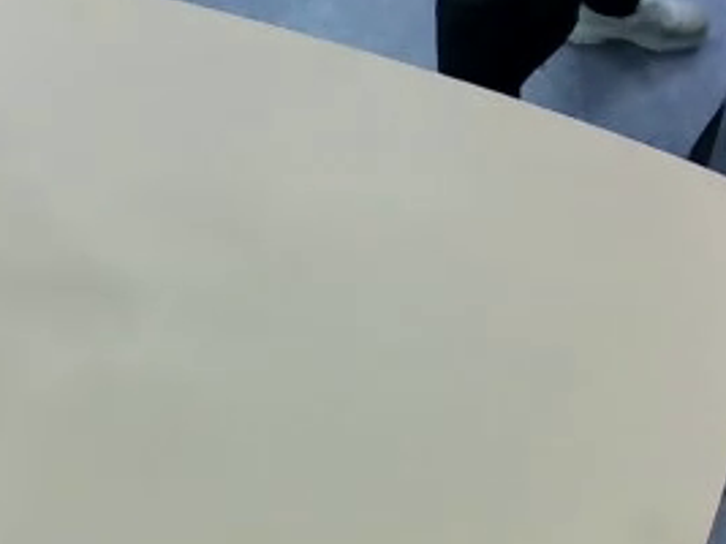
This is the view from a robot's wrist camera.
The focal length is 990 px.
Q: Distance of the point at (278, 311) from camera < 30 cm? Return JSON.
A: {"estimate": false}
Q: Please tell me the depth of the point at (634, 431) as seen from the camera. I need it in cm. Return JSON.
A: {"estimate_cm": 63.4}
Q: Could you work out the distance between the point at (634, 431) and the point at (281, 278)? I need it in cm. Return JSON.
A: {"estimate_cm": 26.3}
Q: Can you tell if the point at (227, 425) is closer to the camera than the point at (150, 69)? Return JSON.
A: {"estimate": true}
